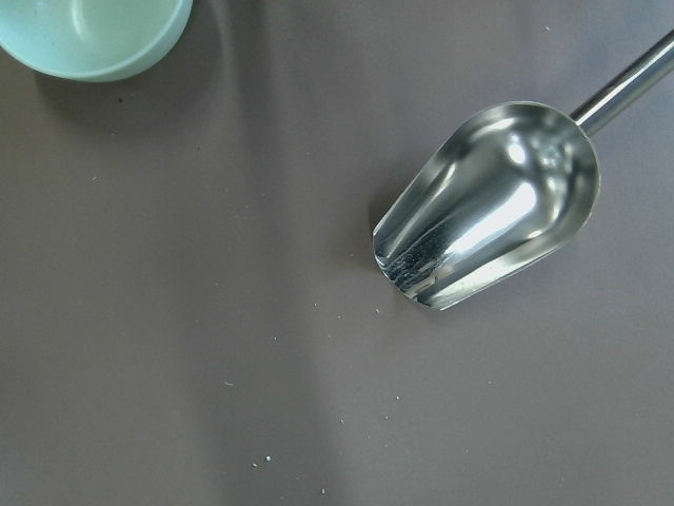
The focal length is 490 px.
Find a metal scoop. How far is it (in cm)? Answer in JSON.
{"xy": [489, 206], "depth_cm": 30.9}
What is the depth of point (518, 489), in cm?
33.9
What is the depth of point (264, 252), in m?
0.341
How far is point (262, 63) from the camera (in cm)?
33.6
